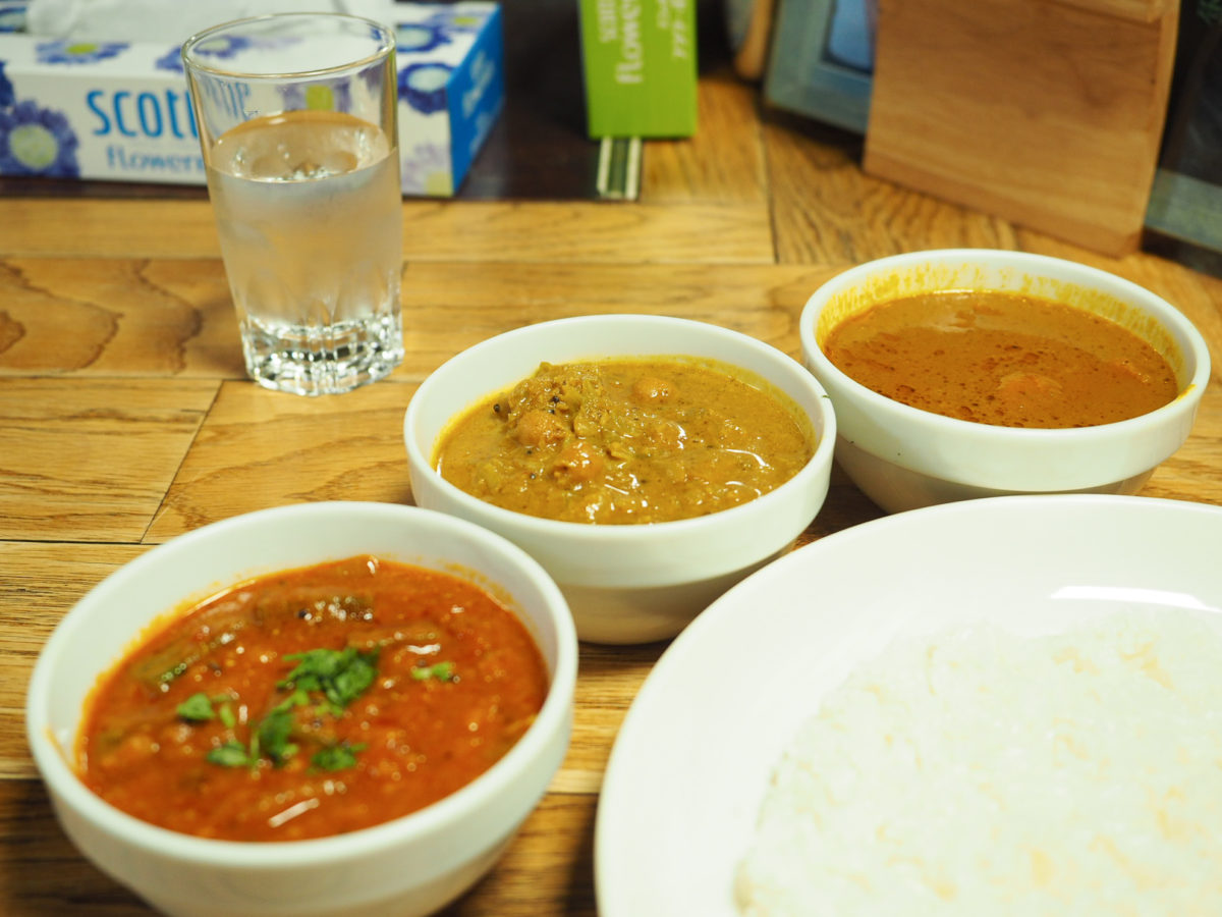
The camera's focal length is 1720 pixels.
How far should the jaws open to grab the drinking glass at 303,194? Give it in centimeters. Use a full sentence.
The width of the drinking glass at 303,194 is 6.1 cm.
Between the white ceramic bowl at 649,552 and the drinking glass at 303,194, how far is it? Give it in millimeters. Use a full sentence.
Going straight from the drinking glass at 303,194 to the white ceramic bowl at 649,552 covers 193 mm.
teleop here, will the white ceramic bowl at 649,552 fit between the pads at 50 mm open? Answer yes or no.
no
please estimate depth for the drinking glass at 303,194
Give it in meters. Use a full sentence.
The distance from the camera to the drinking glass at 303,194 is 0.552 m.
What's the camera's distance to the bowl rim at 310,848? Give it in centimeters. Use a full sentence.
Measured from the camera, the bowl rim at 310,848 is 35.4 cm away.
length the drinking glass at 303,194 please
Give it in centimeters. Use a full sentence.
From one end to the other, the drinking glass at 303,194 is roughly 12.6 cm.
